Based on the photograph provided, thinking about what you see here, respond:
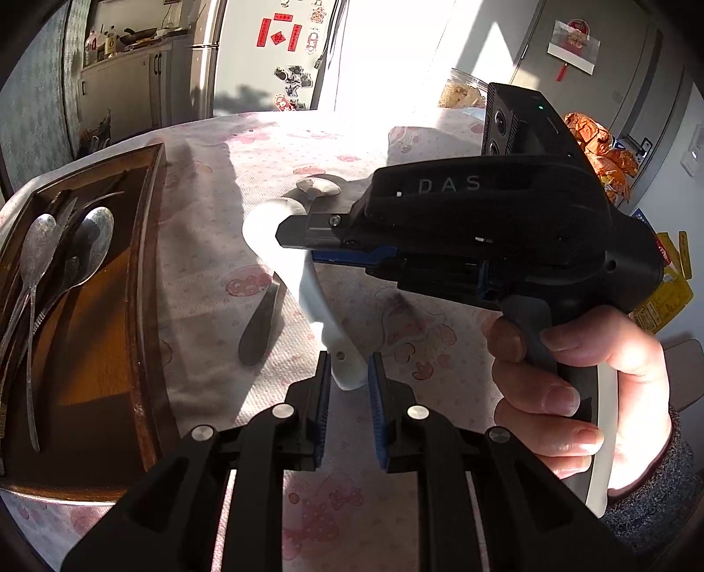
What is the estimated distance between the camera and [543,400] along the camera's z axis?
75 mm

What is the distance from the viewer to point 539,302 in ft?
0.294

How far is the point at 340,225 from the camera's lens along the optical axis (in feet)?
0.385

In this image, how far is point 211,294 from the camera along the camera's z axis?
0.462 feet

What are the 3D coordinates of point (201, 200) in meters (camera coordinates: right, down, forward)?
(-0.118, -0.072, 0.185)

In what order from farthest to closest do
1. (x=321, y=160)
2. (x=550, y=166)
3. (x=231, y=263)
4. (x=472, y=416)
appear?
1. (x=321, y=160)
2. (x=231, y=263)
3. (x=472, y=416)
4. (x=550, y=166)

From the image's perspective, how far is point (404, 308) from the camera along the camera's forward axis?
0.168 meters

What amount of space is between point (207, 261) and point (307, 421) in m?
0.124

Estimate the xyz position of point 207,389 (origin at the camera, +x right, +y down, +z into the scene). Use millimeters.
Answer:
(-67, 46, 110)

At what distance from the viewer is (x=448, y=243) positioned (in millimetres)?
93

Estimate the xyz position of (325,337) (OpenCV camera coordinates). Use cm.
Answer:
(-1.3, 2.4, 14.0)

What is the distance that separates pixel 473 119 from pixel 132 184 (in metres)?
0.435

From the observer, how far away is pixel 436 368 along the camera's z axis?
14.7 centimetres

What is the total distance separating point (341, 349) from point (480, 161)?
10.7cm

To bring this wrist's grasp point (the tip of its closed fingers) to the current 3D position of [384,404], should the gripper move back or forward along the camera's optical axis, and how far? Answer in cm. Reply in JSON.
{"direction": "back", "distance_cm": 4.8}

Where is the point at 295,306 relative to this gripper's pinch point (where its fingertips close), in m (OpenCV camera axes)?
(-0.030, -0.026, 0.020)

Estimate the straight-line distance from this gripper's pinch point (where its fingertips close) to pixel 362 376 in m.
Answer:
0.010

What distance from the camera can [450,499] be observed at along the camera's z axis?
0.043m

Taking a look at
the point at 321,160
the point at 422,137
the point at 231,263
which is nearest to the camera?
the point at 231,263

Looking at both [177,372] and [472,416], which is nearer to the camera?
[177,372]

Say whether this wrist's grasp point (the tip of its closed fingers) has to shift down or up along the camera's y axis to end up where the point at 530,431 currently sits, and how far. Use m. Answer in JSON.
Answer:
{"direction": "down", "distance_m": 0.020}

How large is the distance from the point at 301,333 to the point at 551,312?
12.1 cm

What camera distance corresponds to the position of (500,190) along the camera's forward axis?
0.225 ft

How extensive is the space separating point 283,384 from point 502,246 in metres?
0.110

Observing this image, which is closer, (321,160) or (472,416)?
(472,416)

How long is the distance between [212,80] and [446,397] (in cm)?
88.9

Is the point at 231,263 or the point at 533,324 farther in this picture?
the point at 231,263
